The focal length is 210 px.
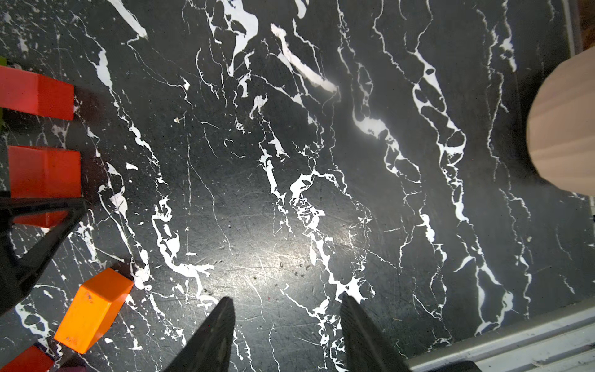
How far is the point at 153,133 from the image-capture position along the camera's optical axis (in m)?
0.188

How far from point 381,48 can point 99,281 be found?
317 millimetres

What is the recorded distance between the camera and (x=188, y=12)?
17.4 cm

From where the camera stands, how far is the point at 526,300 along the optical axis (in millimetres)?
214

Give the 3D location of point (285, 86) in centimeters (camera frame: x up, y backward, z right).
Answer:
(8.3, -18.2, -0.4)

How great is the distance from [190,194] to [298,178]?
103mm

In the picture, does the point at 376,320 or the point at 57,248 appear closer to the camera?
the point at 57,248

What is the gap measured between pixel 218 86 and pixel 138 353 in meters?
0.270

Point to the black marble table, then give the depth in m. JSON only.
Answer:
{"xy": [289, 161], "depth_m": 0.192}

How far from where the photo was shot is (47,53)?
0.584 ft

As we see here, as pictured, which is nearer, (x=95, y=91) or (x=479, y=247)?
(x=95, y=91)

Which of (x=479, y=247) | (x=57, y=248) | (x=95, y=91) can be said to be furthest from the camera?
(x=479, y=247)

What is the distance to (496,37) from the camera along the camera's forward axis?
0.176 m

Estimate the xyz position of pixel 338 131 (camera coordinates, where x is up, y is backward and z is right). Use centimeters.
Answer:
(4.8, -18.8, 4.4)

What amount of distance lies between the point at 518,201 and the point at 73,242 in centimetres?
43.1

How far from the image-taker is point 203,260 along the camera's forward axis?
0.207 meters

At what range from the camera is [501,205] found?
198mm

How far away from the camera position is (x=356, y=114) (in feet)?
0.610
